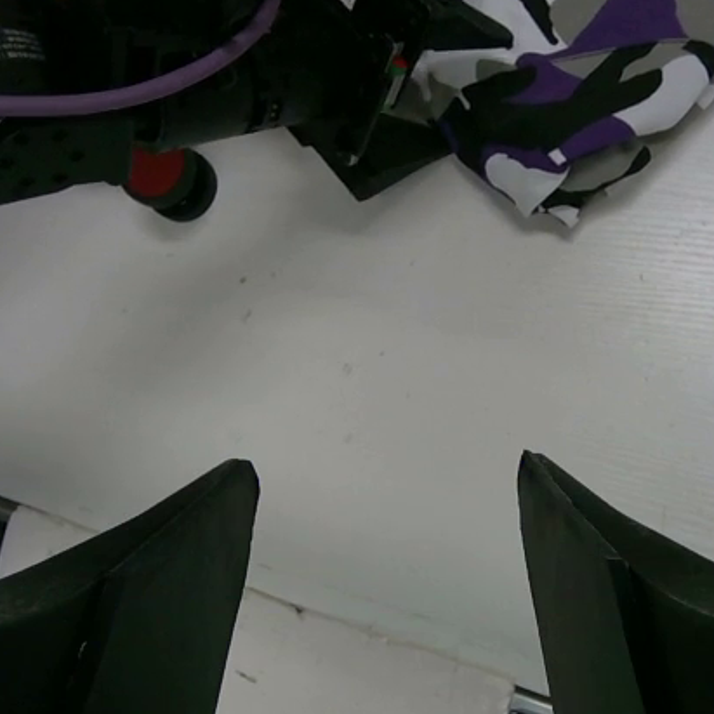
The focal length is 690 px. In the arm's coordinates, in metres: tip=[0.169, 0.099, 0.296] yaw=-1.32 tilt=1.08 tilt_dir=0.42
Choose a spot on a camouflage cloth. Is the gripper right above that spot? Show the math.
Camouflage cloth: pixel (628, 46)
Spot straight below the gripper: (552, 492)
Offset right in the picture: about 0.062 m
Offset up in the picture: about 0.246 m
Picture right, in the arm's axes = (cos(yaw), sin(yaw)) = (cos(-1.32), sin(-1.32)) = (0.248, -0.969)
Picture up, in the arm's axes = (-sin(yaw), cos(yaw)) = (0.969, 0.248)
Move = offset right * picture right + offset up * picture up = 0.062 * (0.248, -0.969) + 0.246 * (0.969, 0.248) = (0.254, 0.001) m
Goal = tip + move = (0.169, 0.099) + (0.254, 0.001) = (0.423, 0.100) m
Length of the move = sqrt(0.254^2 + 0.001^2) = 0.254 m
Lined up (within 0.02 m)? 0.254 >= 0.02, so no
